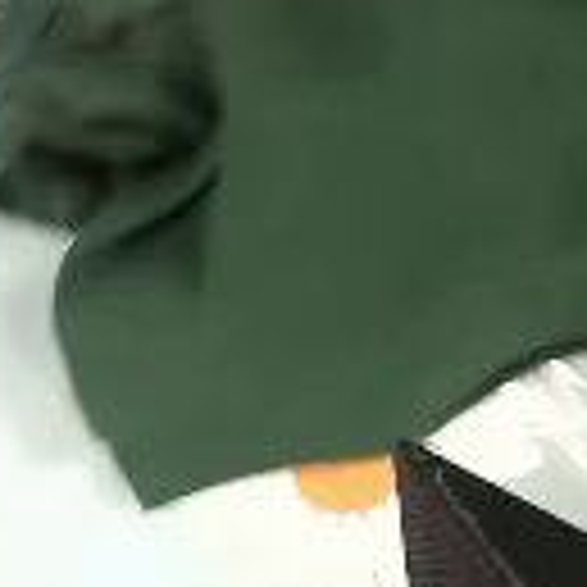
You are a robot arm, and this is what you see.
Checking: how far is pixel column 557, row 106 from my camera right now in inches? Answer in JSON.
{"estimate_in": 11.4}
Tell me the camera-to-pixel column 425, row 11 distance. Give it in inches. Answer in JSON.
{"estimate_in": 10.6}
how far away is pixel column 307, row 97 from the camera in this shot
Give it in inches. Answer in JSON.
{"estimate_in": 10.6}
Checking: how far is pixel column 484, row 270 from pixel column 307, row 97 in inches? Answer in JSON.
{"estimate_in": 2.9}
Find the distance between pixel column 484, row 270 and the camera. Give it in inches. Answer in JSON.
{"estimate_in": 12.0}
